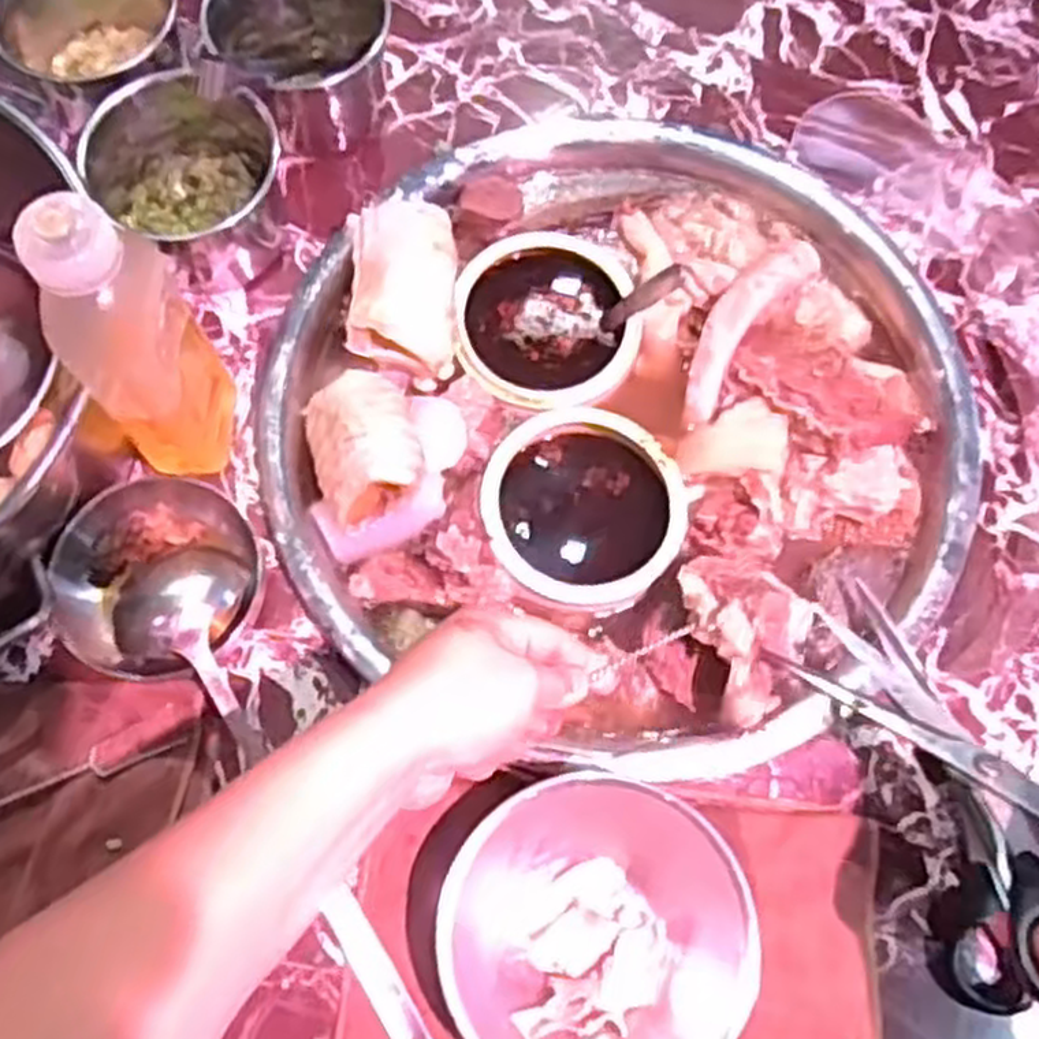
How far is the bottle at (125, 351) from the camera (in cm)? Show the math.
Edges: (57, 191), (204, 476)
Physical size ~ 16.8 cm
Apparent size = sqrt((204 - 57)**2 + (476 - 191)**2) = 321 px
Focal length ~ 1010 px
Distance from the camera = focal length * physical size / apparent size = 1010 * 16.8 / 321 = 52.9 cm
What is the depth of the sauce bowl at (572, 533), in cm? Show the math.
Edges: (478, 501), (690, 501)
Physical size ~ 13.3 cm
Apparent size = 690 - 478 = 212 px
Distance from the camera = focal length * physical size / apparent size = 1010 * 13.3 / 212 = 63.4 cm
